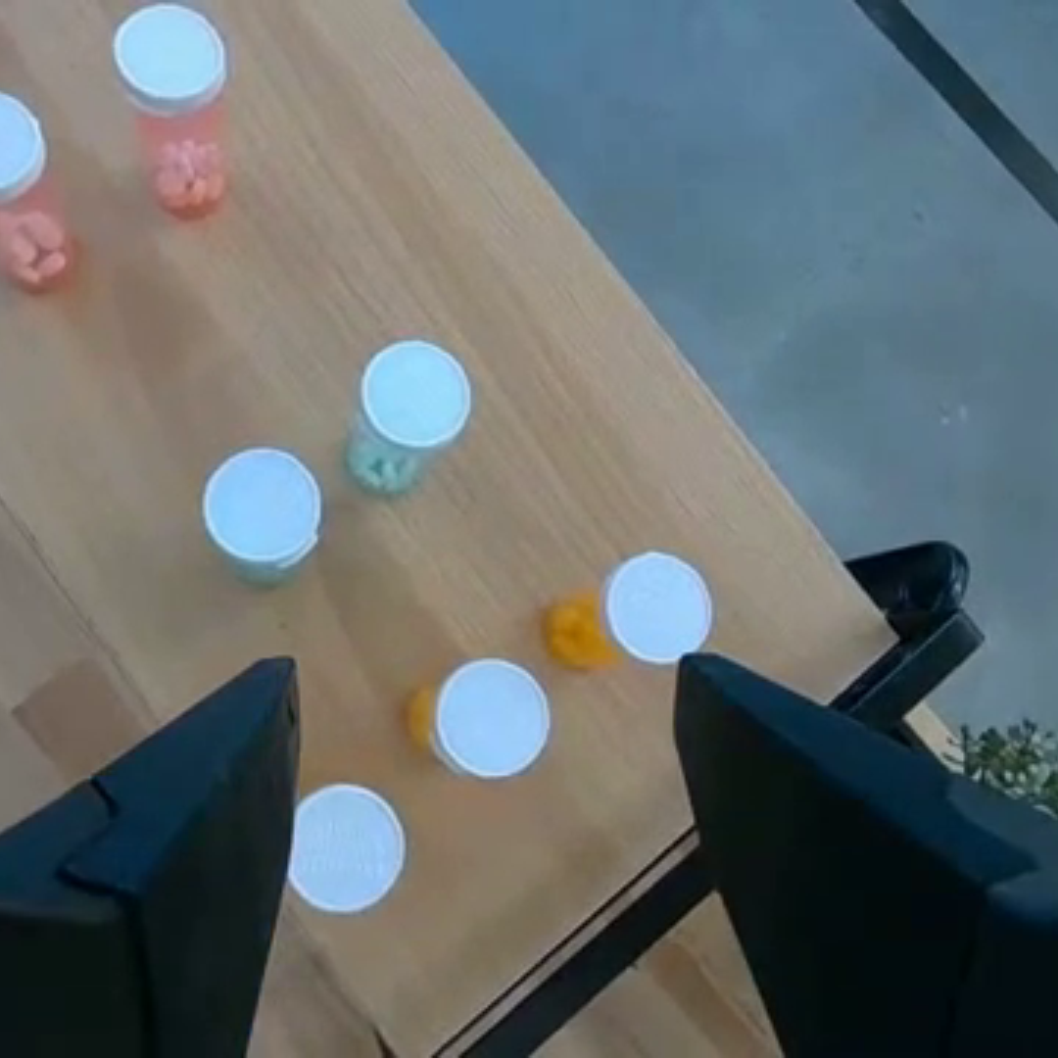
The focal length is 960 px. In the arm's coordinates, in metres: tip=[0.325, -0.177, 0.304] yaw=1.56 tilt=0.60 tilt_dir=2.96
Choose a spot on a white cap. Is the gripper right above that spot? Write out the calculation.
White cap: pixel (351, 839)
Spot straight below the gripper: (377, 729)
Error right in the image ≈ -0.011 m
Error up in the image ≈ -0.025 m
Image right, in the arm's axes = (cos(yaw), sin(yaw)) = (cos(1.56), sin(1.56)) = (0.011, 1.000)
Image up, in the arm's axes = (-sin(yaw), cos(yaw)) = (-1.000, 0.011)
Move = error right * image right + error up * image up = -0.011 * (0.011, 1.000) + (-0.025) * (-1.000, 0.011) = (0.025, -0.011) m
Goal = tip + move = (0.325, -0.177) + (0.025, -0.011) = (0.350, -0.188) m
Distance to move = sqrt(0.025^2 + (-0.011)^2) = 0.027 m
Lined up (within 0.02 m)? 0.027 >= 0.02, so no
